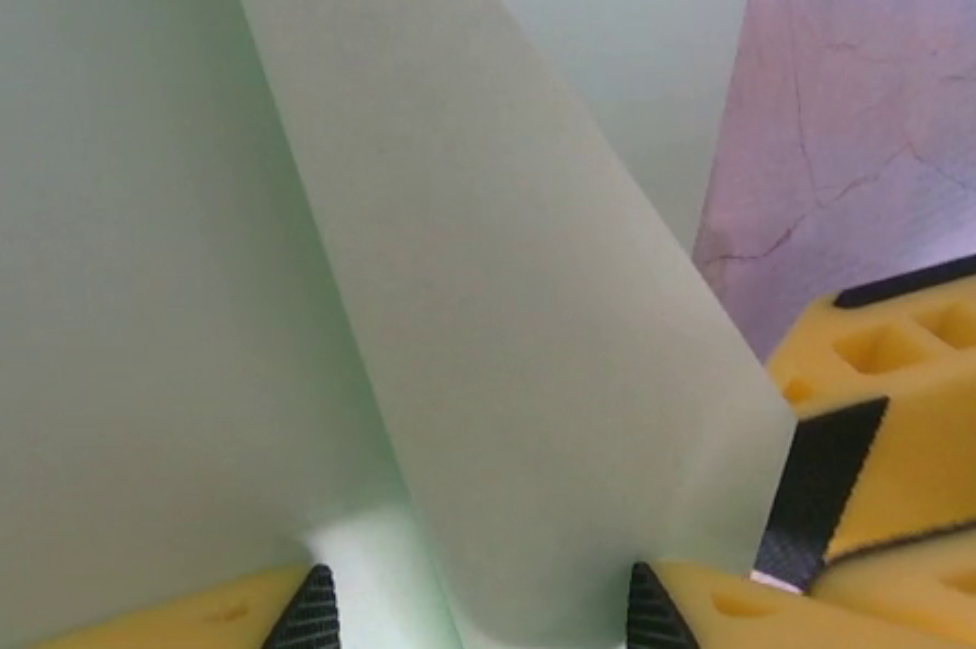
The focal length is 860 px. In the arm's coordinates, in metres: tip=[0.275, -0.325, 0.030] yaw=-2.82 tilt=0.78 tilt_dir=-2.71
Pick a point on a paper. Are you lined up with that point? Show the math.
Paper: at (586, 424)
Going straight down, the gripper lands at: (443, 581)
Error right in the image ≈ 0.013 m
Error up in the image ≈ 0.018 m
Image right, in the arm's axes = (cos(yaw), sin(yaw)) = (cos(-2.82), sin(-2.82)) = (-0.949, -0.316)
Image up, in the arm's axes = (-sin(yaw), cos(yaw)) = (0.316, -0.949)
Move = error right · image right + error up · image up = 0.013 · (-0.949, -0.316) + 0.018 · (0.316, -0.949) = (-0.007, -0.021) m
New position = tip + move = (0.275, -0.325) + (-0.007, -0.021) = (0.268, -0.346) m
Distance to move = √((-0.007)² + (-0.021)²) = 0.022 m
Lined up (within 0.02 m)? 0.022 ≥ 0.02, so no
